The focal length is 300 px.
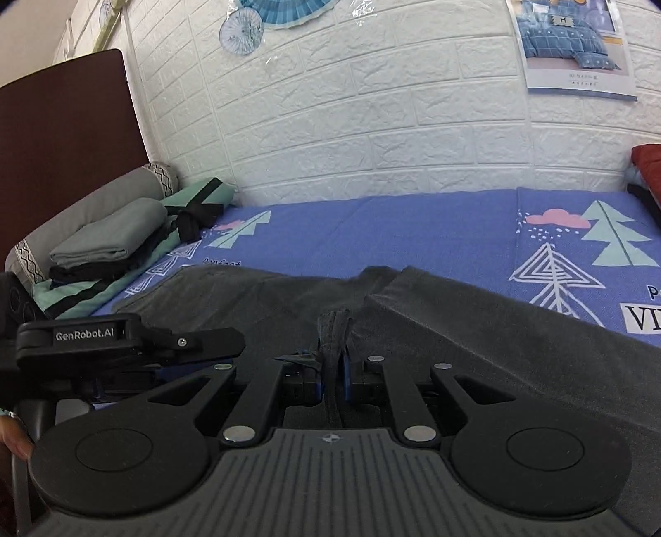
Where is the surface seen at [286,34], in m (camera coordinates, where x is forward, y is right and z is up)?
(0.477, -0.090, 0.469)

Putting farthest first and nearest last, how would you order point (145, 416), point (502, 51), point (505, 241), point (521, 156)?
1. point (521, 156)
2. point (502, 51)
3. point (505, 241)
4. point (145, 416)

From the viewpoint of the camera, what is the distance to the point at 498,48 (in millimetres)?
330

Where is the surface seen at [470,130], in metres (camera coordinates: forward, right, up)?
(0.436, 0.232, 0.229)

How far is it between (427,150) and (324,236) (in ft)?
0.82

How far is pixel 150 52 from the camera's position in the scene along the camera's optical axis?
0.65 meters

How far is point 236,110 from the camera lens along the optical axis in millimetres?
642

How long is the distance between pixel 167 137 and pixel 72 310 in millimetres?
643

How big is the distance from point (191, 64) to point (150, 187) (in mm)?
378

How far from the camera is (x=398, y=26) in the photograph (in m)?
0.39

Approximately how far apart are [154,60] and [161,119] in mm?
204

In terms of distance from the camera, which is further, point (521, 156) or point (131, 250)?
point (131, 250)

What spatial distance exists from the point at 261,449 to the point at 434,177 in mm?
544

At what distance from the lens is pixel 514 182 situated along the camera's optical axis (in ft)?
1.45

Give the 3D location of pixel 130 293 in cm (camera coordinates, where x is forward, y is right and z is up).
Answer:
(46.4, -36.0, -4.6)

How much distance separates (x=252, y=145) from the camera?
67.8 centimetres

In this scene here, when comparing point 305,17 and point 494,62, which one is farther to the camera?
point 305,17

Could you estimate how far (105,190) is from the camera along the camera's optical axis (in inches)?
27.43

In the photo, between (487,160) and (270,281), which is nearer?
(270,281)

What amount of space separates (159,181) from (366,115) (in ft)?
2.14

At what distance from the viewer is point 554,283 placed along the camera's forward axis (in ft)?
0.72

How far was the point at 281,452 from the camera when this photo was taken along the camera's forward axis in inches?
1.98

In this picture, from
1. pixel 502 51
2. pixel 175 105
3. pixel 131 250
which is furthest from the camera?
pixel 175 105
